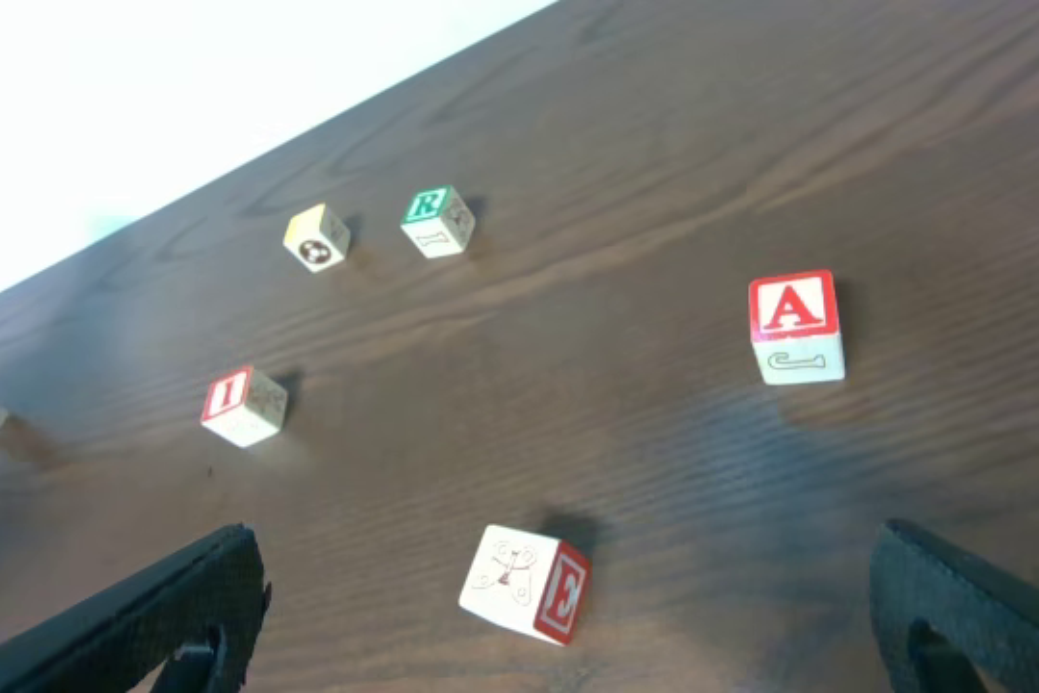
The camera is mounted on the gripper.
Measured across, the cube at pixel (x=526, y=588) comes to 3.9 centimeters.
